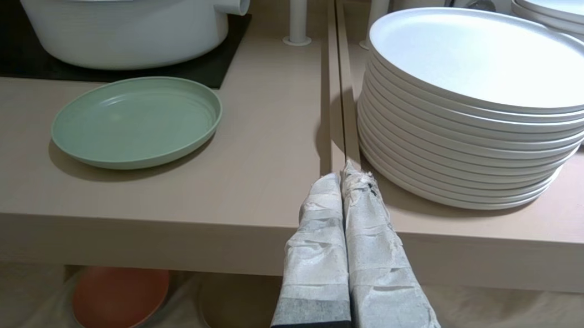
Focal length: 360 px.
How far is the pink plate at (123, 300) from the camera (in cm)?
68.9
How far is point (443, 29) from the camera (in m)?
0.388
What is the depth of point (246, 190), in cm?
35.4
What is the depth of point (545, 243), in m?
0.342
